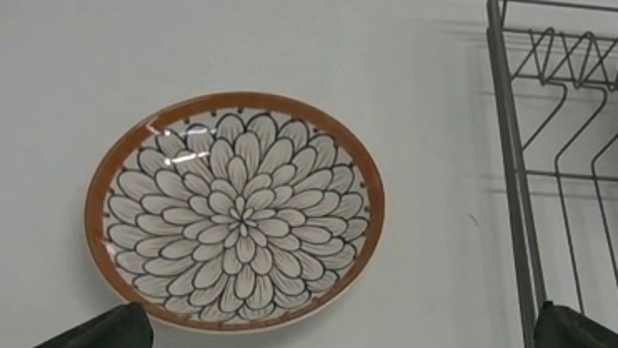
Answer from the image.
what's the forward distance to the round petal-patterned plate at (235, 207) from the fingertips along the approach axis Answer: 0.249 m
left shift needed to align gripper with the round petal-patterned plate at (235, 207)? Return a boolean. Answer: True
